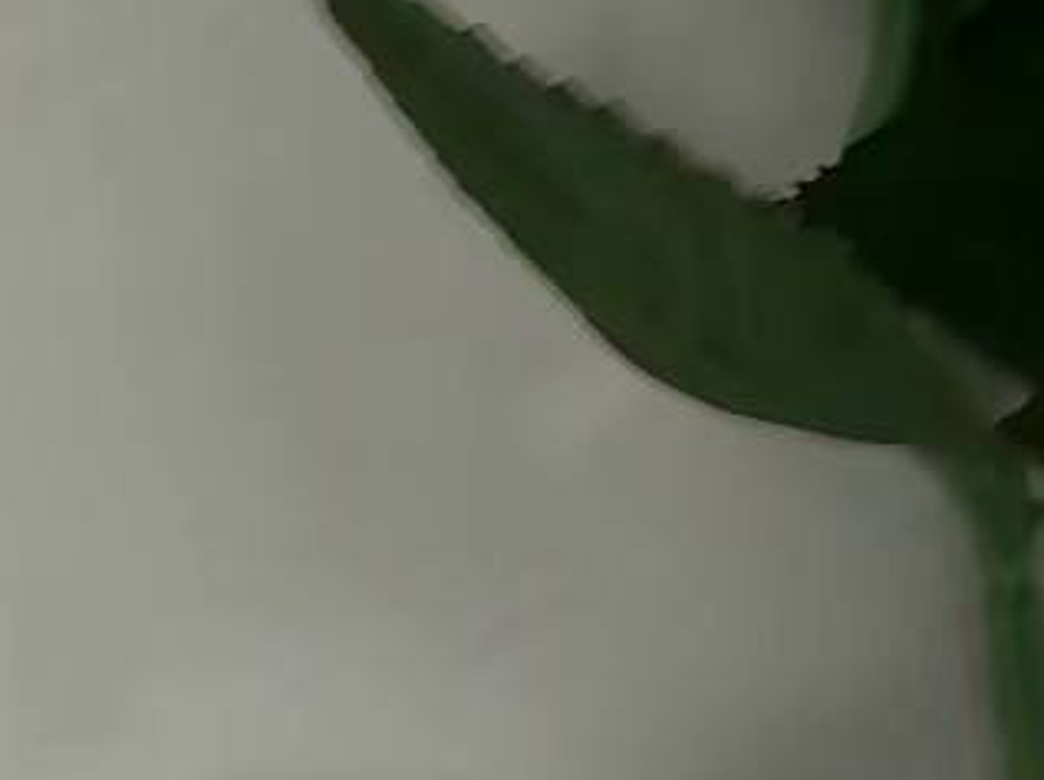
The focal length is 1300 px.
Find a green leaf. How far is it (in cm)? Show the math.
Position in the image: (699, 248)
Opposite edges: (556, 288), (651, 138)
Span in pixels = √((651 - 556)² + (288 - 138)²) = 178 px
Real span ≈ 1.8 cm
Distance = focal length × real span / span in pixels = 1300 × 1.8 / 178 = 13.1 cm
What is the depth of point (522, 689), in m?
0.135
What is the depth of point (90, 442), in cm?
12.7
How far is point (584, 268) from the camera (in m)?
0.128
